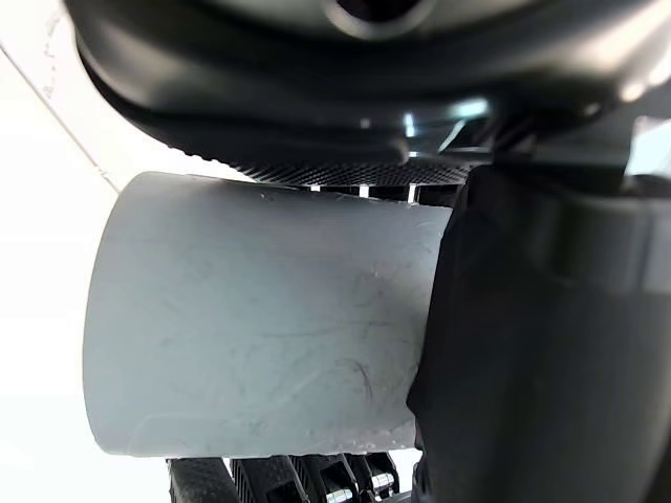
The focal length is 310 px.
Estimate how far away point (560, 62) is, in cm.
4.0
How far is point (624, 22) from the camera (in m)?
0.04
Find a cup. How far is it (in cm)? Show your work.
Location: (263, 315)
Opposite edges: (88, 306), (419, 349)
Size in the image = √((419 - 88)² + (349 - 306)²) = 334 px
Physical size ≈ 6.6 cm
Distance = focal length × physical size / size in the image = 310 × 6.6 / 334 = 6.1 cm
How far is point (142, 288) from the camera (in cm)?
6.1
